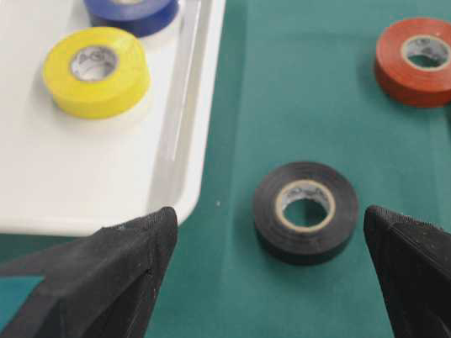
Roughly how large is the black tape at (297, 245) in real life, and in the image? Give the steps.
Actual size ~ 6.4 cm
Edges: (253, 213), (357, 213)
Apparent size = 357 - 253 = 104 px
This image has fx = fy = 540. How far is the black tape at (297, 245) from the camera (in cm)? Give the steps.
Depth = focal length * actual size / apparent size = 540 * 6.4 / 104 = 33.2 cm
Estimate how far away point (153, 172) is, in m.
0.370
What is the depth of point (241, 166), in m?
0.372
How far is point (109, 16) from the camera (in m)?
0.416
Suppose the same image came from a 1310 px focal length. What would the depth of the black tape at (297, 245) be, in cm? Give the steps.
Depth = focal length * actual size / apparent size = 1310 * 6.4 / 104 = 80.6 cm
